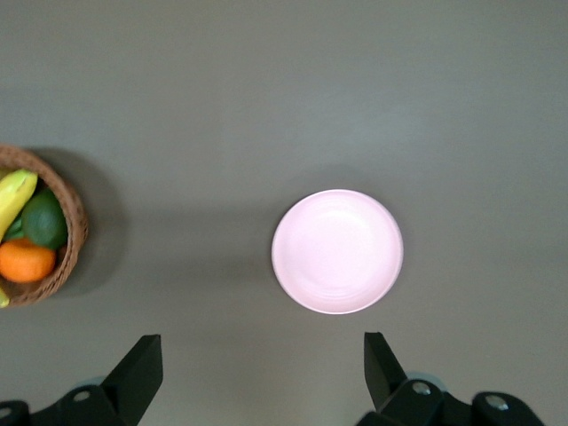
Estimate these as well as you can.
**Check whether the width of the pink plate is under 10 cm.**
No.

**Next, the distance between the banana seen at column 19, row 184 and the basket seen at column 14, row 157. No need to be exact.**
Measured point to point, the banana seen at column 19, row 184 and the basket seen at column 14, row 157 are 4 cm apart.

